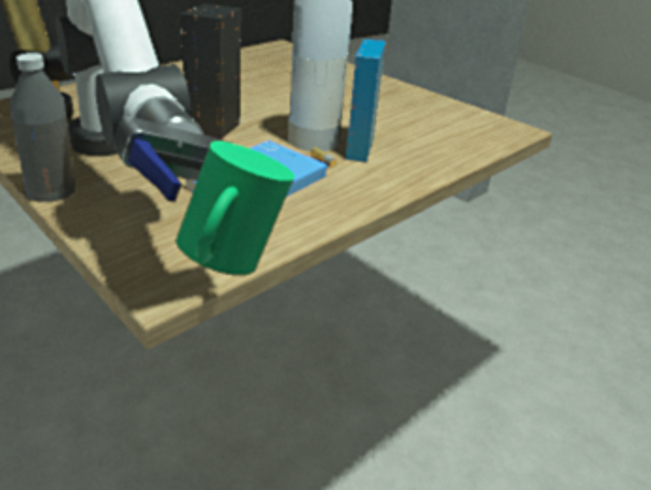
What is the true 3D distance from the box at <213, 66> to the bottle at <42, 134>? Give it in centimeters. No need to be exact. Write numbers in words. Thirty centimetres
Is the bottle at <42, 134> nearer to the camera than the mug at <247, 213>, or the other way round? The mug
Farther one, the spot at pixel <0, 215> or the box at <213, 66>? The spot at pixel <0, 215>
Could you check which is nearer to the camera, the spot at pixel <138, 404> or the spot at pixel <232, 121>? The spot at pixel <232, 121>
